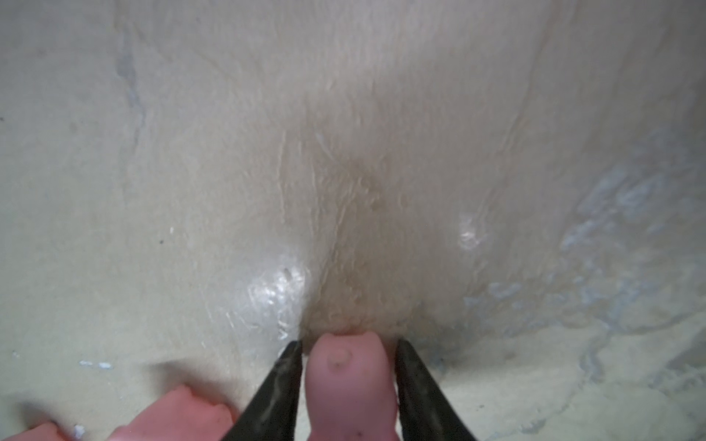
<question>Along the viewing direction, how far away is the spot at pixel (433, 340)?</question>
<answer>94 mm</answer>
<question>what depth is the spot at pixel (149, 385) at</question>
<answer>115 mm</answer>
<question>What depth does the camera see the spot at pixel (430, 349) at?</question>
<answer>96 mm</answer>
<question>What's the distance from my viewpoint to the spot at pixel (228, 300)?</question>
<answer>97 mm</answer>
<question>What's the distance to the spot at pixel (213, 378) from the camera position?</question>
<answer>110 mm</answer>
<question>In this image, is the spot at pixel (605, 383) over 180 mm away from the camera? (Y/N)</question>
<answer>N</answer>
<question>If you stretched a string from the spot at pixel (213, 378) straight to the spot at pixel (149, 385), how long would it be?</question>
<answer>33 mm</answer>
